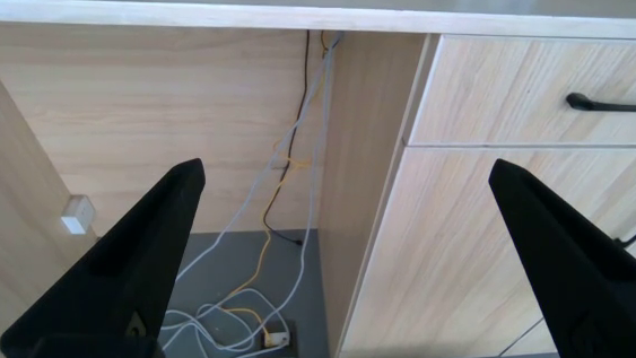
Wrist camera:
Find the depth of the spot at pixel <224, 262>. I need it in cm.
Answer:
120.7 cm
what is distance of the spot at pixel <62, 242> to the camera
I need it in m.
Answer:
1.046 m
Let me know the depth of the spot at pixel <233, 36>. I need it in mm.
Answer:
817 mm
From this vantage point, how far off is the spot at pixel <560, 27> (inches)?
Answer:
13.0 in
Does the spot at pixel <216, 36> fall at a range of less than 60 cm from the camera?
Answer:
no
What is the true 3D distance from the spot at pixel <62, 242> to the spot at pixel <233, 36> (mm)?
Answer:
747 mm
